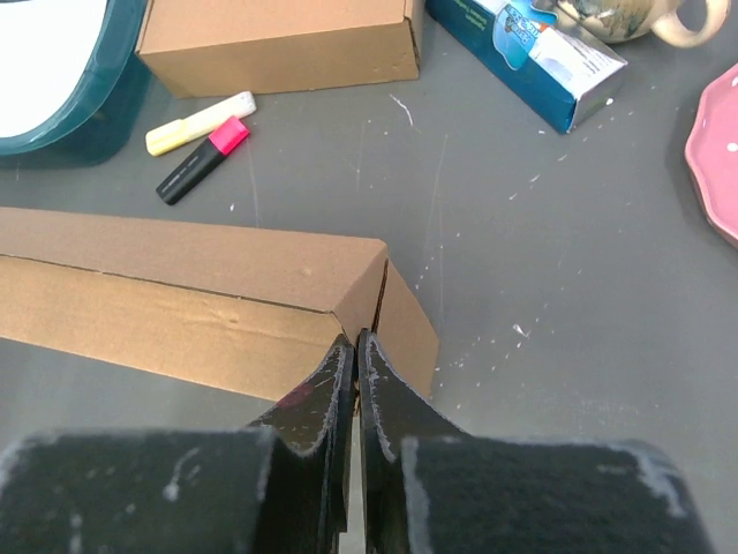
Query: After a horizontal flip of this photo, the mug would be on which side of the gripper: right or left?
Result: Left
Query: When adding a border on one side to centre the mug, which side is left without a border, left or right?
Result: Left
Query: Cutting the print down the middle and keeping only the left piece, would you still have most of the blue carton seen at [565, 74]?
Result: No
